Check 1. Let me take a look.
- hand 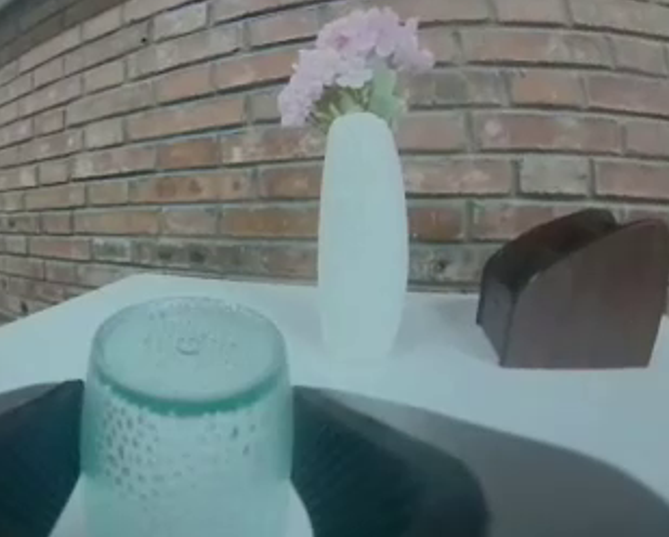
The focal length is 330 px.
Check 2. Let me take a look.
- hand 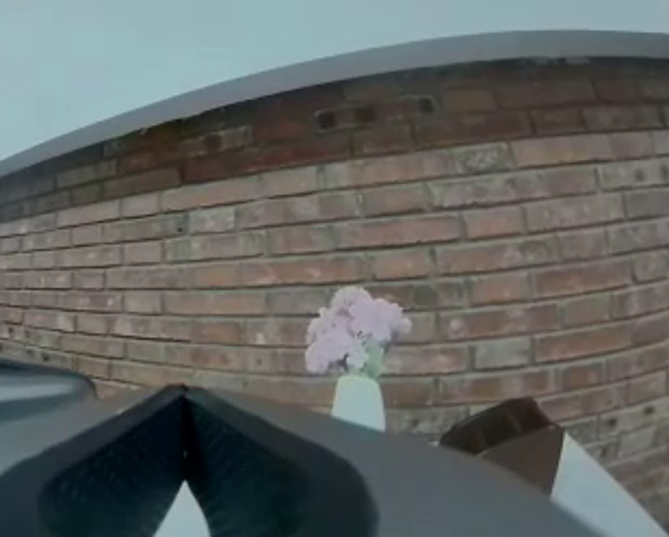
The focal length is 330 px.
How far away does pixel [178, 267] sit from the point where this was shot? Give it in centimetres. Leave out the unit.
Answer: 64.1
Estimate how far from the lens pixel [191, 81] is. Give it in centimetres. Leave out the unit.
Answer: 48.4
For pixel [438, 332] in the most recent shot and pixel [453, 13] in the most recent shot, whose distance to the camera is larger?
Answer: pixel [438, 332] in the most recent shot
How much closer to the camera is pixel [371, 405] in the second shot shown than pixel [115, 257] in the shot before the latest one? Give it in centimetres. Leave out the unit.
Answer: 10.2
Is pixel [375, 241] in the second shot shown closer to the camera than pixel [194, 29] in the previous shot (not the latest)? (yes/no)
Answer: no
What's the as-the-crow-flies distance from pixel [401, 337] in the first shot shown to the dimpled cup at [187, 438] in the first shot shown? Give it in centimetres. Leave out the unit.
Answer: 29.9
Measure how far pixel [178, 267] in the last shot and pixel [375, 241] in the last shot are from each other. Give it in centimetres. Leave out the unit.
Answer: 40.3
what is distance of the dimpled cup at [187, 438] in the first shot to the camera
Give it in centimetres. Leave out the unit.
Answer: 7.2
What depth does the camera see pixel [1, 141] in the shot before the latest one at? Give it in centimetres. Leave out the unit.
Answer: 48.3
